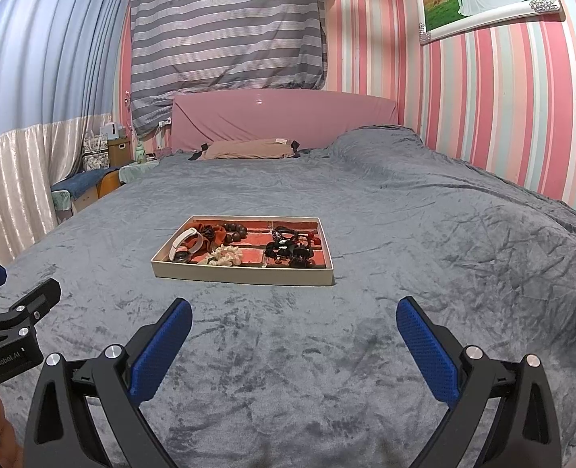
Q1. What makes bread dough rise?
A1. Yeast

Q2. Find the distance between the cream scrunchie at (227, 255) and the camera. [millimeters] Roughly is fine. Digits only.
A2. 432

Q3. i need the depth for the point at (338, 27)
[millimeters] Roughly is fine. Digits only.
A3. 1637

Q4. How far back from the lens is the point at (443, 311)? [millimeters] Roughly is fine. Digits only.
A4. 342

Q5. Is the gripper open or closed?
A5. The gripper is open.

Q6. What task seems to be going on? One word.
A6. Sorting

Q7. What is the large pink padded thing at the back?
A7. A bed headboard

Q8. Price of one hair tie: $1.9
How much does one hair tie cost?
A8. One hair tie costs $1.9.

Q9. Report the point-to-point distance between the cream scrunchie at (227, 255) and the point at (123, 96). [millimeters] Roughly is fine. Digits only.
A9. 2448

